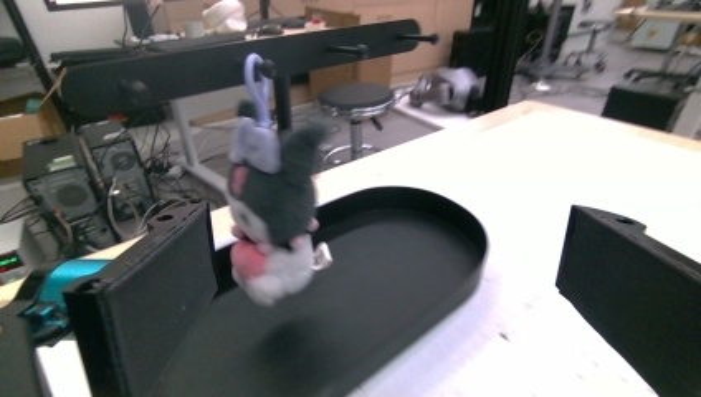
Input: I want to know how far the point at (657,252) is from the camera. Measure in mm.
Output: Looks like 67 mm.
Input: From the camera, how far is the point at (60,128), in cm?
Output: Depth: 212.5 cm.
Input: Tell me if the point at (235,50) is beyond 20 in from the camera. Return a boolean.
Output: false
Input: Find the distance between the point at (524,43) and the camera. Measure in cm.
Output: The point at (524,43) sits about 347.2 cm away.
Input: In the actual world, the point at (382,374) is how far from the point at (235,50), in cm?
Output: They're about 22.8 cm apart.
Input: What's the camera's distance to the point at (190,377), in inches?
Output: Its depth is about 9.4 in.
